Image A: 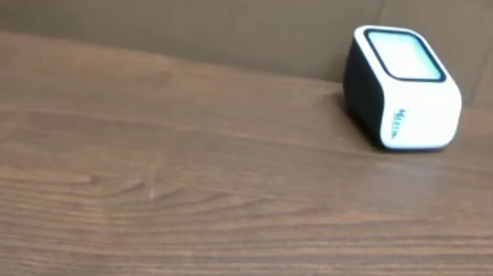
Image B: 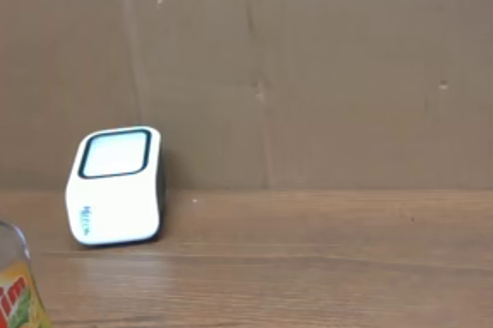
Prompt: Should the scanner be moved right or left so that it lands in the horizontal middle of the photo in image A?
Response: left

